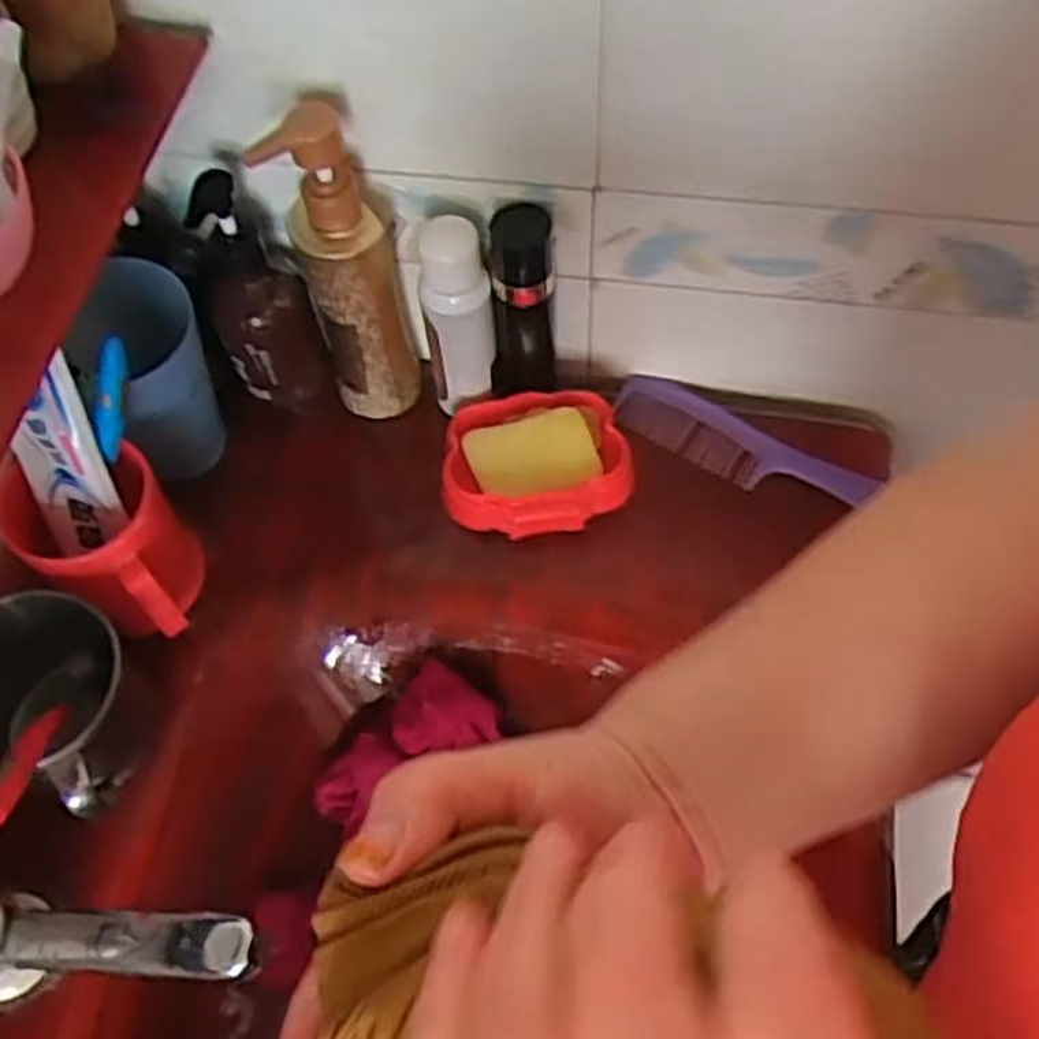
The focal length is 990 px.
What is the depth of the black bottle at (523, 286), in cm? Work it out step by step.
Edges: (518, 201), (523, 392)
Physical size ≈ 12.2 cm
Apparent size = √((523 − 518)² + (392 − 201)²) = 191 px
Distance = focal length × physical size / apparent size = 990 × 12.2 / 191 = 63.2 cm
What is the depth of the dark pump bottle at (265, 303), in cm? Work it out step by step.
Edges: (197, 176), (311, 405)
Physical size ≈ 15.8 cm
Apparent size = √((311 − 197)² + (405 − 176)²) = 256 px
Distance = focal length × physical size / apparent size = 990 × 15.8 / 256 = 61.1 cm
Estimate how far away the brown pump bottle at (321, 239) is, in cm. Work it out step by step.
Edges: (285, 114), (408, 410)
Physical size ≈ 19.2 cm
Apparent size = √((408 − 285)² + (410 − 114)²) = 321 px
Distance = focal length × physical size / apparent size = 990 × 19.2 / 321 = 59.2 cm
